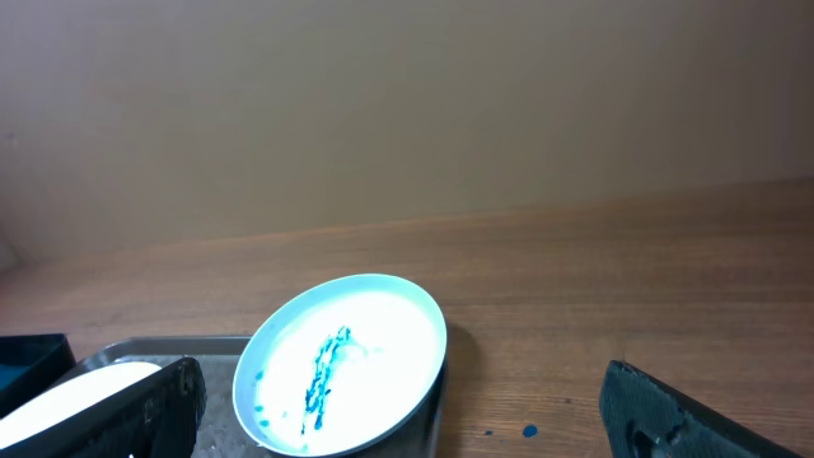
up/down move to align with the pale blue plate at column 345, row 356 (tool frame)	185 millimeters down
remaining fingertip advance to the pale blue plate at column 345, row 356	213 millimeters
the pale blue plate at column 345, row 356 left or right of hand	left
